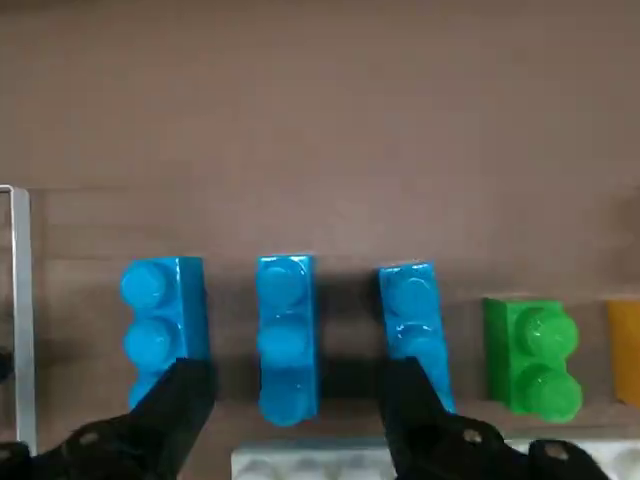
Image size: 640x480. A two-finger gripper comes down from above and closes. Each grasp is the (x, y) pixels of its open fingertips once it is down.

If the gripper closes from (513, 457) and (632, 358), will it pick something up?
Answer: No

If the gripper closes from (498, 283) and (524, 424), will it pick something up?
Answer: Yes

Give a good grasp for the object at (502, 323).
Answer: [[473, 351], [576, 353]]

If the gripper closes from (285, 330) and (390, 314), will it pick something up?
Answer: No

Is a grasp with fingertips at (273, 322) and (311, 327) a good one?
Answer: No

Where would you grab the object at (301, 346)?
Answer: [[249, 332], [335, 327]]

